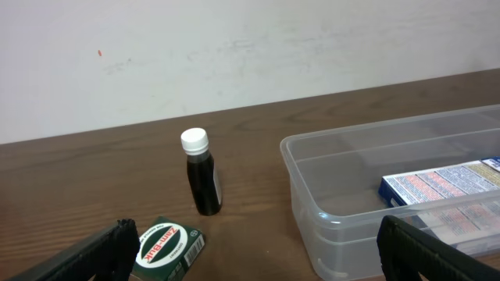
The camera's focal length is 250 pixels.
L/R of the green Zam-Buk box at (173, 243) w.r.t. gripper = left
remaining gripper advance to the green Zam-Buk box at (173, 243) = 5 inches
